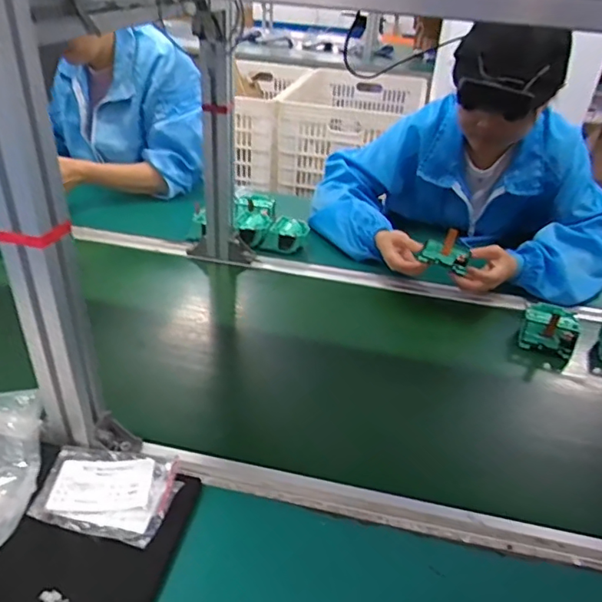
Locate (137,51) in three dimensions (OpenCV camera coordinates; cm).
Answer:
(-32.7, -49.9, 105.2)

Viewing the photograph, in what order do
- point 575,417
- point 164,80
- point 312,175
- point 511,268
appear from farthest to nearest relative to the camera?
point 312,175 > point 164,80 > point 511,268 > point 575,417

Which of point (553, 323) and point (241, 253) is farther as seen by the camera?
point (241, 253)

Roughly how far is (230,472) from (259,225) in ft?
1.682

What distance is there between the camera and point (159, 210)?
113.6 cm

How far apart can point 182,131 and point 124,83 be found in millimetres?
149

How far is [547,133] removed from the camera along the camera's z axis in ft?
3.043

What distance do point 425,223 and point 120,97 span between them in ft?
2.188

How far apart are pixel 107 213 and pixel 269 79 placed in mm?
1294

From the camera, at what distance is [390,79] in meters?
2.039

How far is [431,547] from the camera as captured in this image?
1.597ft

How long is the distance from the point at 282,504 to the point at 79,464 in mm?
208

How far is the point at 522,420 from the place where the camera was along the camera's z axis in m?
0.708

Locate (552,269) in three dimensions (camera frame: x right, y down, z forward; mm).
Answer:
(405, -50, 845)

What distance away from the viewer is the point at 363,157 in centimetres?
102.6

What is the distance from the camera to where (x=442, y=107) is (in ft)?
3.138

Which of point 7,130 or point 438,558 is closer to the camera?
point 7,130

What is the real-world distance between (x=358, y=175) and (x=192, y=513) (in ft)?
2.345

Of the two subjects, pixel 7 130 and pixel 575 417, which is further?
pixel 575 417

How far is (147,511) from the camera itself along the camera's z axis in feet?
1.596

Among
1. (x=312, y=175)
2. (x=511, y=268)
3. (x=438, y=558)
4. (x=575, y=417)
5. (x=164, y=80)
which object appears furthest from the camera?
(x=312, y=175)

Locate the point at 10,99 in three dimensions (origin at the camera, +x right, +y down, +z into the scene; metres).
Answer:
(-0.201, -0.140, 0.364)

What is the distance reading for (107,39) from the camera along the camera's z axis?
103.9 cm
